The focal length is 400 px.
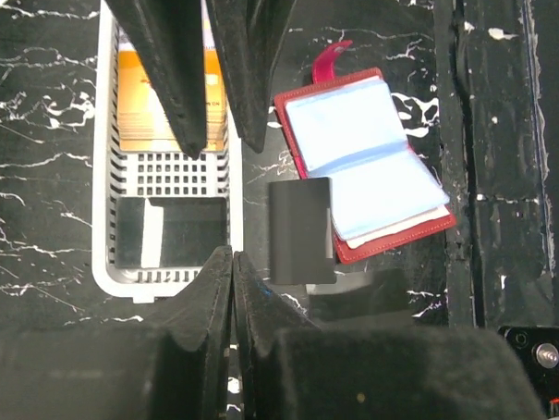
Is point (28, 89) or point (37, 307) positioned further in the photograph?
point (28, 89)

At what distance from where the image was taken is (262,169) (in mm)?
346

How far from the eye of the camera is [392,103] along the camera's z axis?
365 millimetres

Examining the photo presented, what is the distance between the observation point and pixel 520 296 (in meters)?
0.374

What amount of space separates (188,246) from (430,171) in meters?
0.226

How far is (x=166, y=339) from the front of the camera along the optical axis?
0.125ft

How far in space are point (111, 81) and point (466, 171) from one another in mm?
322

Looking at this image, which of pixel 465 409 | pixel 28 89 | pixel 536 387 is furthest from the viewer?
pixel 536 387

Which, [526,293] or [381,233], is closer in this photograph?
[381,233]

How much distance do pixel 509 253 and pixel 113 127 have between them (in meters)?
0.360

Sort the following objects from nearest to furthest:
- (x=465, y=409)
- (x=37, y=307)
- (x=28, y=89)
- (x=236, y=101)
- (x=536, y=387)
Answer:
1. (x=465, y=409)
2. (x=236, y=101)
3. (x=37, y=307)
4. (x=28, y=89)
5. (x=536, y=387)

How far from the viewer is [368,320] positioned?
0.341 metres

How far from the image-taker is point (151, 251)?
0.300 metres

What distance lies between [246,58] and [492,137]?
350mm

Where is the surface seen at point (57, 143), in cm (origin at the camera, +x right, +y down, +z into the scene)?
(-18.5, -5.5, 31.6)

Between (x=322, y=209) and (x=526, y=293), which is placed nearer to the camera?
(x=322, y=209)

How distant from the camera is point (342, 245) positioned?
322 mm

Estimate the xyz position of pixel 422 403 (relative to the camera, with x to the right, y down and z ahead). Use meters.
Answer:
(0.011, 0.014, 0.031)

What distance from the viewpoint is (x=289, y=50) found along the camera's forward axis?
1.209 feet

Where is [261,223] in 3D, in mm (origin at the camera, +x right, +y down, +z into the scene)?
(-16, 11, 337)

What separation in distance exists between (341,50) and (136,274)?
26.7cm

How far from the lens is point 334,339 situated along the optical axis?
0.110ft

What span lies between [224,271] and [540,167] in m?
0.385
